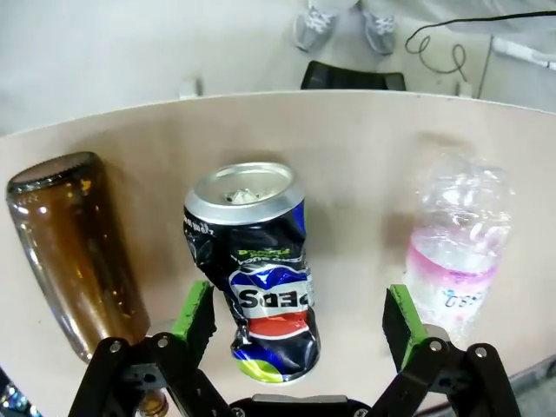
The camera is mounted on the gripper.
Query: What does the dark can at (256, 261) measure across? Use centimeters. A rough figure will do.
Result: 5 cm
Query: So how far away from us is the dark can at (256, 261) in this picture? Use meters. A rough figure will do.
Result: 0.13 m
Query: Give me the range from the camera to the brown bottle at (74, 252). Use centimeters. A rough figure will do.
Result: 12 cm
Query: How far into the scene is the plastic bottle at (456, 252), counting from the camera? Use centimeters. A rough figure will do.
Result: 13 cm
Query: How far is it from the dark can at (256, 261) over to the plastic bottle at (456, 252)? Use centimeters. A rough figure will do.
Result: 9 cm
